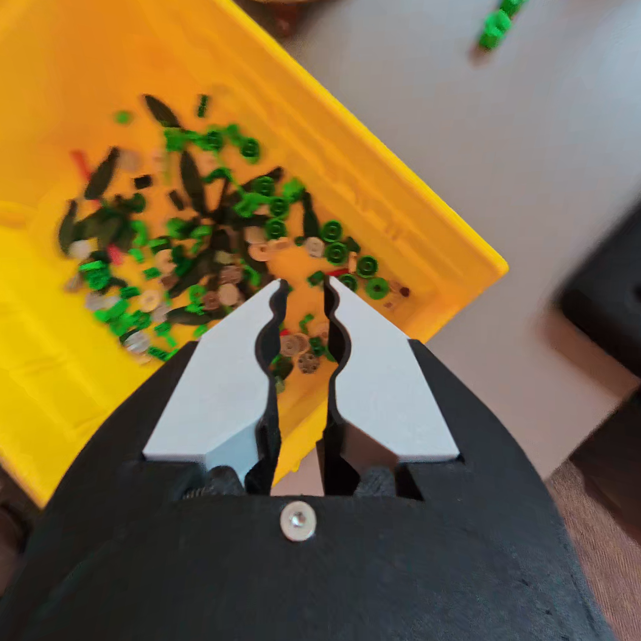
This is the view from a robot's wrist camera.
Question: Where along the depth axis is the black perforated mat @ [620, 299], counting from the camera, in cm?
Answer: 19.4 centimetres

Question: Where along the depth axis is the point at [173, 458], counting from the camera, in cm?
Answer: 6.3 centimetres

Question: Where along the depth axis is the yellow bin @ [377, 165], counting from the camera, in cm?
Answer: 12.6 centimetres

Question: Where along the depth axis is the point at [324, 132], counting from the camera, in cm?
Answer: 13.8 centimetres

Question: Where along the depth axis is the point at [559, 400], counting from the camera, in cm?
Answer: 22.0 centimetres

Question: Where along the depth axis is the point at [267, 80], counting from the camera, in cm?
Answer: 13.9 centimetres

